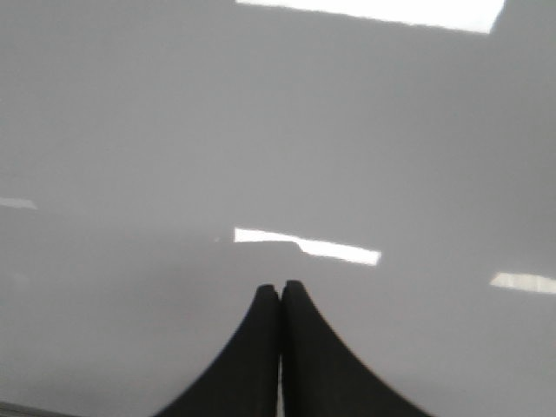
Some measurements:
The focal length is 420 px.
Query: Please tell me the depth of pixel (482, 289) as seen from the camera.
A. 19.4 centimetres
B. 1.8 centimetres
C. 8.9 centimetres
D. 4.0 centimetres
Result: A
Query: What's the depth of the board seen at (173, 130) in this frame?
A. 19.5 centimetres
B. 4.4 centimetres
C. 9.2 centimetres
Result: A
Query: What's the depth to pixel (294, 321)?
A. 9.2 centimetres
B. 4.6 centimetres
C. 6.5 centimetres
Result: A
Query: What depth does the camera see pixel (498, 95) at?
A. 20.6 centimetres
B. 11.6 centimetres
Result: A
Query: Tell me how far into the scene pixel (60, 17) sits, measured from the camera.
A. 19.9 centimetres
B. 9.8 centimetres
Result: A
